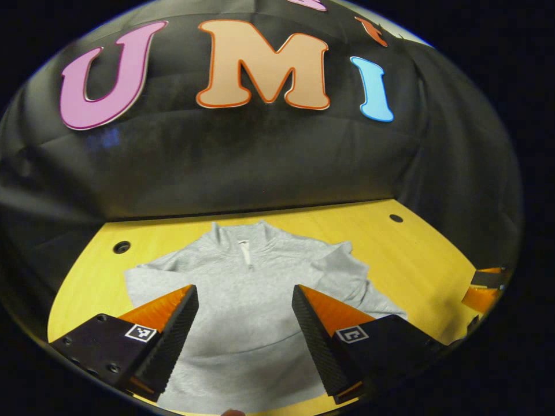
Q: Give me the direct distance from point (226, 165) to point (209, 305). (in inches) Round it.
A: 13 inches
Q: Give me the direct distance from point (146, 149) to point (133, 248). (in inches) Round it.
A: 11 inches
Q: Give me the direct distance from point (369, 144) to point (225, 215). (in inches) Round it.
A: 20 inches
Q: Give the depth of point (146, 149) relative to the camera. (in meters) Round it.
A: 0.31 meters
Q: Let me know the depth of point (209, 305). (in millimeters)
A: 228 millimeters
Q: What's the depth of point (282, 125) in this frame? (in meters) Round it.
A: 0.41 meters
